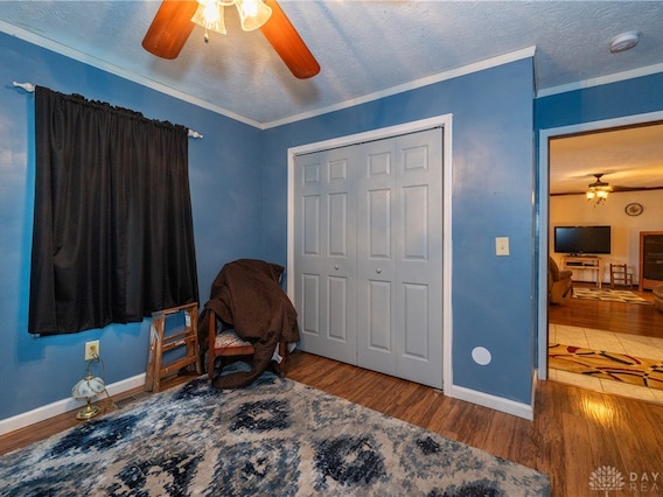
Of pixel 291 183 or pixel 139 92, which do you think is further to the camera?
pixel 291 183

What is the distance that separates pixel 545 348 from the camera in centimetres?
239

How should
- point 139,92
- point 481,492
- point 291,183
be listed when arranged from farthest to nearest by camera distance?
point 291,183 → point 139,92 → point 481,492

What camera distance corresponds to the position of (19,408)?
1899mm

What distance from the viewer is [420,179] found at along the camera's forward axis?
2.29 m

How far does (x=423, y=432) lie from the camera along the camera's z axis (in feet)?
5.76

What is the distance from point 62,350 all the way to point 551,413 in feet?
10.9

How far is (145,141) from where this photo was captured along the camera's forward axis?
234 cm

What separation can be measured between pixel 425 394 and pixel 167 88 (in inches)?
127

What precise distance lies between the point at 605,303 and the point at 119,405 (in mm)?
7156

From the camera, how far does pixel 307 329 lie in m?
3.03

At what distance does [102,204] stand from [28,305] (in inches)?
29.2

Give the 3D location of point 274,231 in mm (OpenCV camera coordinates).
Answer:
(-610, -187, 3258)

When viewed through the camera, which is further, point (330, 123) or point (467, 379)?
point (330, 123)

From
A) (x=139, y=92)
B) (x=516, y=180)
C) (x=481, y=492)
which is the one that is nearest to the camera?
(x=481, y=492)

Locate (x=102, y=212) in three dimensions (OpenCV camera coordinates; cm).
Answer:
(-158, -25, 211)

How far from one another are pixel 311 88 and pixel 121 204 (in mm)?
1711

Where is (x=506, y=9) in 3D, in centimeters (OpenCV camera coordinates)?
(95, -130, 155)

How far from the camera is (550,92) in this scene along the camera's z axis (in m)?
2.33

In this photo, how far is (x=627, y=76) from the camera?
204cm

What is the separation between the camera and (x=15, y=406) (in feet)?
6.19

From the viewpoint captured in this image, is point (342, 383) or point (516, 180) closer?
point (516, 180)

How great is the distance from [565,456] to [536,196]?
6.01 ft
